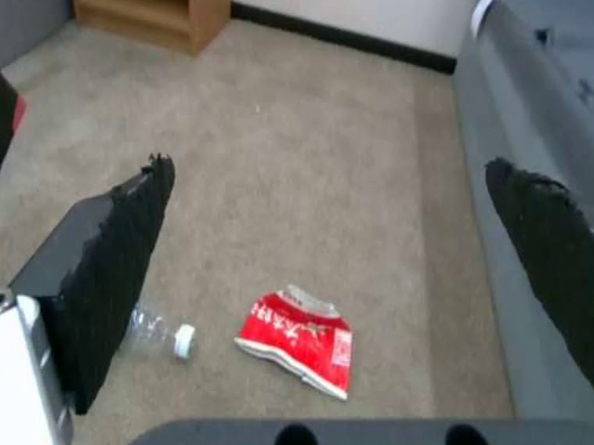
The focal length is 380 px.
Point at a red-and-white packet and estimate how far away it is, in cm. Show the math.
Location: (296, 331)
Edge pixels: (252, 308), (350, 360)
Size in pixels = √((350 - 252)² + (360 - 308)²) = 111 px
True size ≈ 15.6 cm
Depth = focal length × true size / size in pixels = 380 × 15.6 / 111 = 53.4 cm
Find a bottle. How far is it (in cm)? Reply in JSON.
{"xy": [150, 333], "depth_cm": 53.2}
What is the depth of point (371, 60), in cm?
134.2
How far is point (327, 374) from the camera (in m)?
0.54
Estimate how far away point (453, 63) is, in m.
1.33
